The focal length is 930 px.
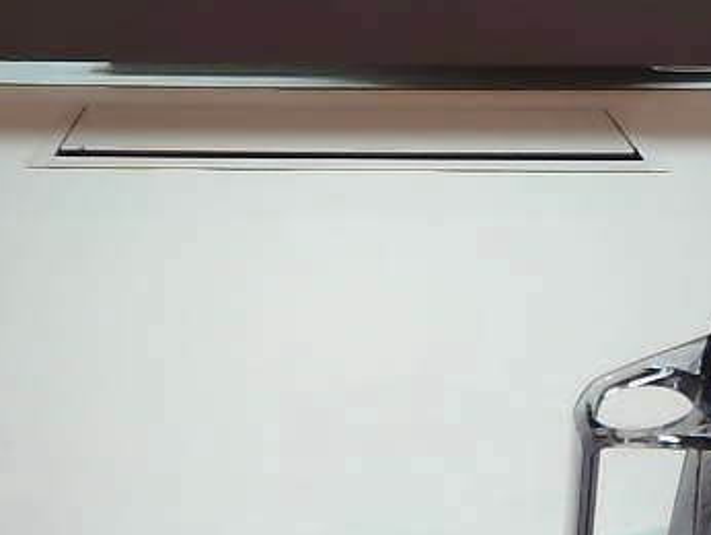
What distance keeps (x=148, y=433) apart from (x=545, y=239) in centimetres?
25.1

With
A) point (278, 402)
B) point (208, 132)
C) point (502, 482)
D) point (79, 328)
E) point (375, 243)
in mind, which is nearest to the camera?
point (502, 482)

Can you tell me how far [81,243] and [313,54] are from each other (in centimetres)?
27.7

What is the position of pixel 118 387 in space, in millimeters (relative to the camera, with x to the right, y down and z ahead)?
(-100, 51, 390)

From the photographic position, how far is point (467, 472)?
0.35 metres

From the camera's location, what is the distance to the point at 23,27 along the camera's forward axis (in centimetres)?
69.3

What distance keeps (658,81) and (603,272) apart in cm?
32.5

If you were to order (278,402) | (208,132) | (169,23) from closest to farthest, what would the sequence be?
1. (278,402)
2. (208,132)
3. (169,23)

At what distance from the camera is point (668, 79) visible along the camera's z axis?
0.75m

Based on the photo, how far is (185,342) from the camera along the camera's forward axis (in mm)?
421

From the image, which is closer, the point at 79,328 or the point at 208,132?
the point at 79,328

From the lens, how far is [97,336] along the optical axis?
1.388 feet

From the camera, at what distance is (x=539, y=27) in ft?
2.28

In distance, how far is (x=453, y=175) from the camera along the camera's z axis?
58.6cm

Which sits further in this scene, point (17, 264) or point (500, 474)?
point (17, 264)

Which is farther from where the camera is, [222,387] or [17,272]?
[17,272]

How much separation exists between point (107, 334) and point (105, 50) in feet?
1.14

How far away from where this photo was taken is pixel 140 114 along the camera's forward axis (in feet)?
2.22

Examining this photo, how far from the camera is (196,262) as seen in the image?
485 millimetres

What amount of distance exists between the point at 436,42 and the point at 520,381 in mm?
372

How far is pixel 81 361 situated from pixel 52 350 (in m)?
0.02

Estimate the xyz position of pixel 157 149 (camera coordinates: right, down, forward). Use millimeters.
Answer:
(-132, -79, 617)

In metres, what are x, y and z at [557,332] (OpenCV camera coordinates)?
(0.093, 0.030, 0.433)
